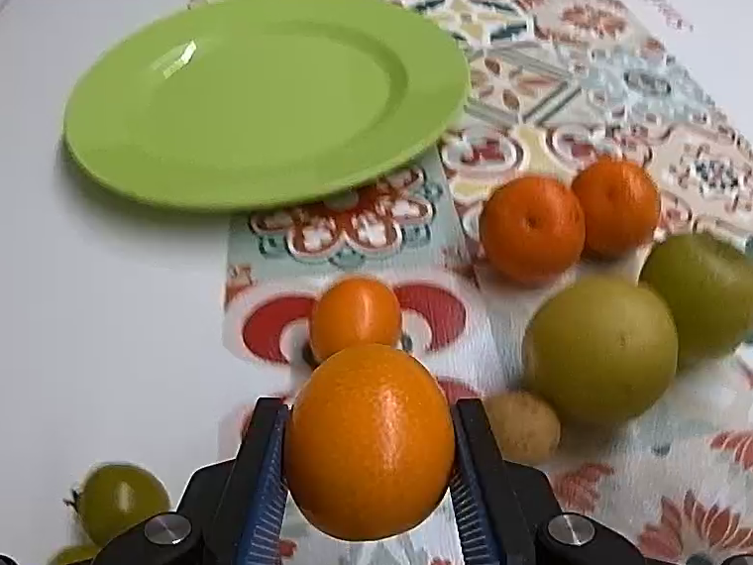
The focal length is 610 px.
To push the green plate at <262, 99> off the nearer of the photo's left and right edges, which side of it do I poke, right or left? Right
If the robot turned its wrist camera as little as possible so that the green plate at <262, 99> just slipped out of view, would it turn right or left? Right
